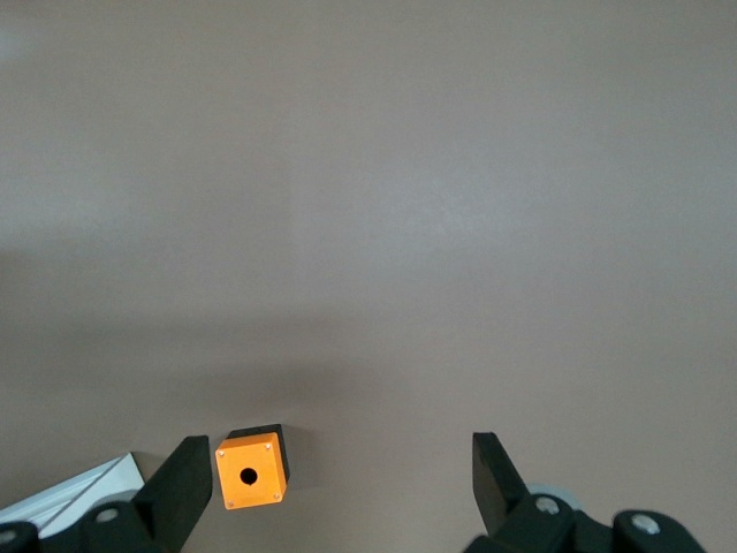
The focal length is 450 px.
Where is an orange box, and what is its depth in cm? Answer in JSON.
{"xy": [251, 455], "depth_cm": 54.6}
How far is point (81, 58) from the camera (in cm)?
57.8
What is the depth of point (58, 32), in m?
0.576
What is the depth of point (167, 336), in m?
0.598
